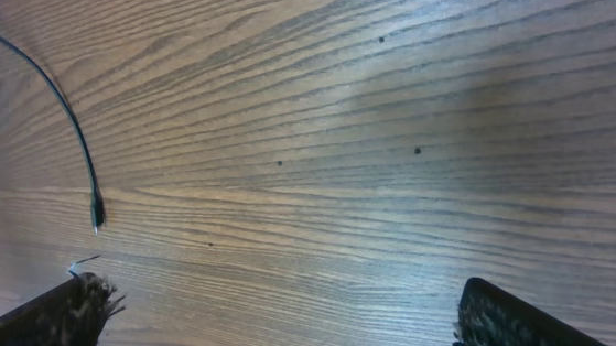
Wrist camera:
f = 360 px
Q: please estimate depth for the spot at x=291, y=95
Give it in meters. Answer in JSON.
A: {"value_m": 0.234}
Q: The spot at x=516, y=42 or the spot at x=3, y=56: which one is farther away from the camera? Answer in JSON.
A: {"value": "spot at x=3, y=56"}
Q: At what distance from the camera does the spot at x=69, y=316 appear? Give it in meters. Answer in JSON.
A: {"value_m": 0.075}
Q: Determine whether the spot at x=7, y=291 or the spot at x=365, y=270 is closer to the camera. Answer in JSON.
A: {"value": "spot at x=365, y=270"}
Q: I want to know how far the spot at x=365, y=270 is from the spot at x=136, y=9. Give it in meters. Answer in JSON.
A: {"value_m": 0.256}
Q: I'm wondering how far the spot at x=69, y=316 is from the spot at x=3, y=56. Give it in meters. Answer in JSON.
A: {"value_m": 0.394}
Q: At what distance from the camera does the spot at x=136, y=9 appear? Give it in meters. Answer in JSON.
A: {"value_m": 0.258}
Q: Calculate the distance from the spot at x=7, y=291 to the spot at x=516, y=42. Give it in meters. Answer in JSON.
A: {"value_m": 0.682}
